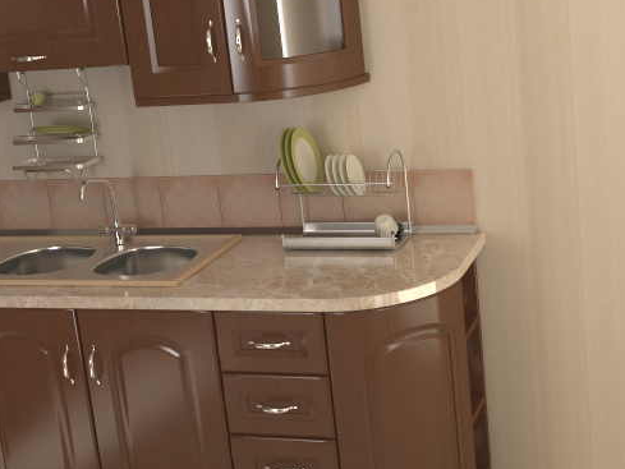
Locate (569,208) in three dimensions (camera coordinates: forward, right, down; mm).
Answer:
(3173, 728, -72)

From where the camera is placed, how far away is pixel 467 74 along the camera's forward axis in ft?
10.4

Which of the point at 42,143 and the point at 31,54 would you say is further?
the point at 42,143

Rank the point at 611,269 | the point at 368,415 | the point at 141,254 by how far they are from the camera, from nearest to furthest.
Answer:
the point at 368,415 < the point at 611,269 < the point at 141,254

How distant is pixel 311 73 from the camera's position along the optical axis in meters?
3.08

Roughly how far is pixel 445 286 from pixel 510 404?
26.3 inches

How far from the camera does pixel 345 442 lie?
9.65 ft

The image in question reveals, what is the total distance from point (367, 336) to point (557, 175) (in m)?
0.76

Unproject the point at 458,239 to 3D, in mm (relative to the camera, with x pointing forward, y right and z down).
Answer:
(3219, 416, 15)

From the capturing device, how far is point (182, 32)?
10.2 ft

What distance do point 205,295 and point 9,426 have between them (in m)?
0.77

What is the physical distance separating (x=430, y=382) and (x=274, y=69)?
93 cm

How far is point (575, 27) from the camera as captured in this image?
3024mm

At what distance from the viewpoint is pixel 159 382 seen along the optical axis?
309 cm

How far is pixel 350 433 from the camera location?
2933 mm

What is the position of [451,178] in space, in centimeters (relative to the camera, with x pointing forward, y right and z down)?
(326, 40, -16)

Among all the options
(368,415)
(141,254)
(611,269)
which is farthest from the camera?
(141,254)

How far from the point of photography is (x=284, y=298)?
2.88 meters

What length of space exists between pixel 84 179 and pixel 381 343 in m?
1.30

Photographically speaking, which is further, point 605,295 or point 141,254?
point 141,254

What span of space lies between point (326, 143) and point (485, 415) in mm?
947

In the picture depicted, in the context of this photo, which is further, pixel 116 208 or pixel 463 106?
pixel 116 208

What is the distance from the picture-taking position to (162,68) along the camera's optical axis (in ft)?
10.3
